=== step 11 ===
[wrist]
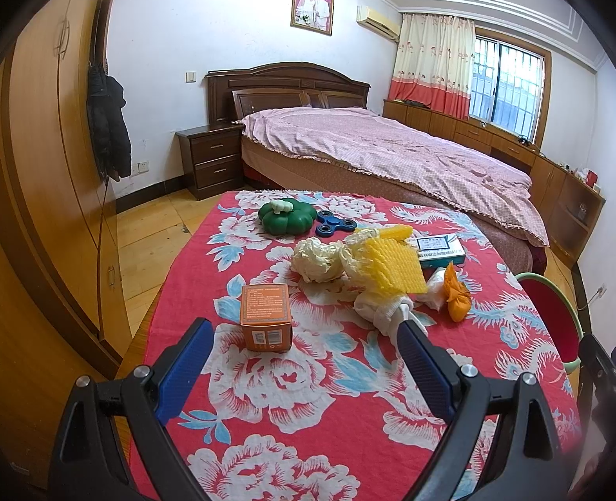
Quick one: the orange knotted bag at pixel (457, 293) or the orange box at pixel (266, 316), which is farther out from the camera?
orange knotted bag
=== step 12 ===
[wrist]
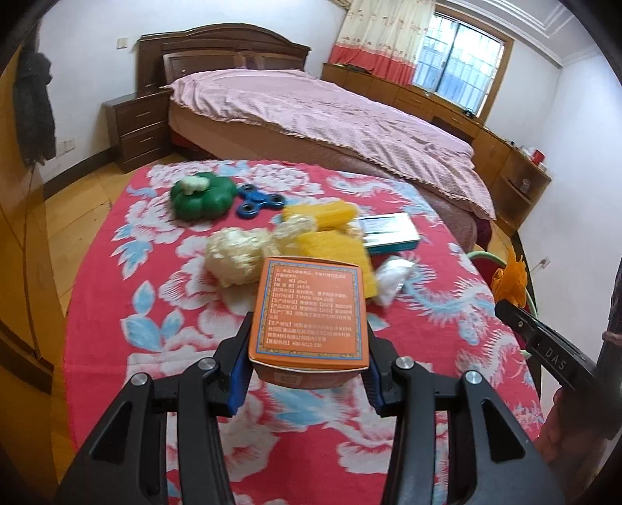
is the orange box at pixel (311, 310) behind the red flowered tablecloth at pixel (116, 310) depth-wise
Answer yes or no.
No
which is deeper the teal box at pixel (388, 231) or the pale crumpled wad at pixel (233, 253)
teal box
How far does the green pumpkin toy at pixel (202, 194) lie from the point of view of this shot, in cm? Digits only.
26.7
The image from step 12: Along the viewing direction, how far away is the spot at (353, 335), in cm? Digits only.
8.4
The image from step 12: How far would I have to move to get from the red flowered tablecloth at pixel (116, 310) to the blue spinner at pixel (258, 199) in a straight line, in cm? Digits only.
22.2
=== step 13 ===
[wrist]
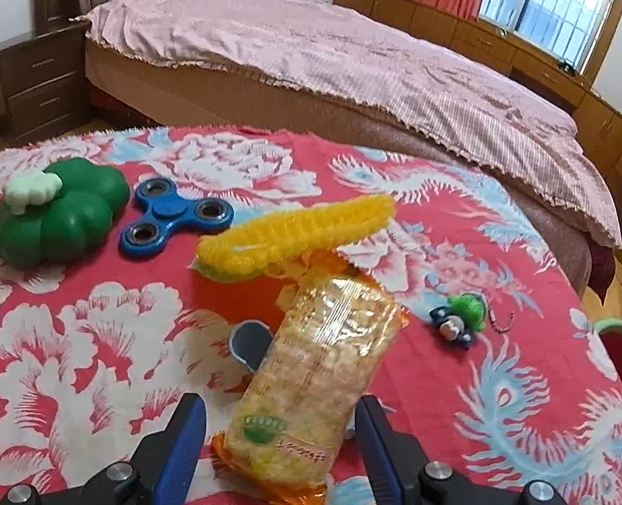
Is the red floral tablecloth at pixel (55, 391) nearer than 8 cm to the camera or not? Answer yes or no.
No
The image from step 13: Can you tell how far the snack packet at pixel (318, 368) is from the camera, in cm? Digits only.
12.3
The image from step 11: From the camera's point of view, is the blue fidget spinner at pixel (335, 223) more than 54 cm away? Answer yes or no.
No
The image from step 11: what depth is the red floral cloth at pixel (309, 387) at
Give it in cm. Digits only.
18.8
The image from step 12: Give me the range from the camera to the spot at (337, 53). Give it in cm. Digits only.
243.4
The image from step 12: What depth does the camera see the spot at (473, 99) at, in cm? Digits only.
217.0
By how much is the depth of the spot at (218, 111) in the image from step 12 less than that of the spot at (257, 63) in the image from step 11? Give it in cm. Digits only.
61.5
